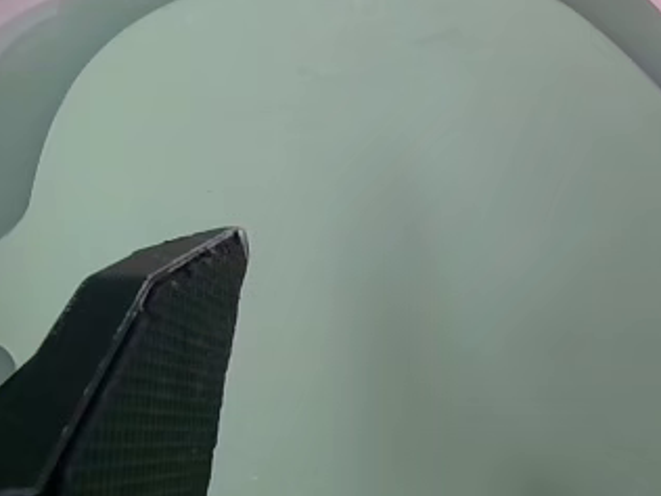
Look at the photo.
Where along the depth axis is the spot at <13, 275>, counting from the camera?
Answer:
Approximately 20.0 cm.
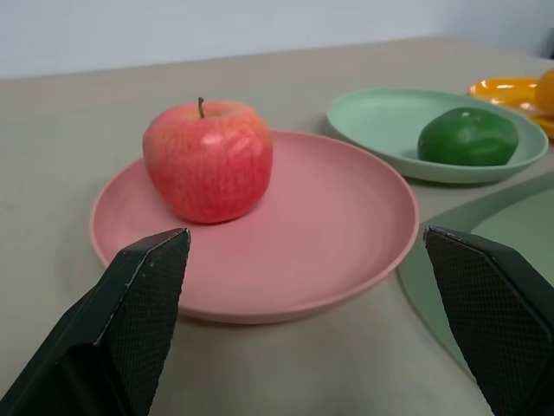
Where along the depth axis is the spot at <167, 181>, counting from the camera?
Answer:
Approximately 18.7 cm.
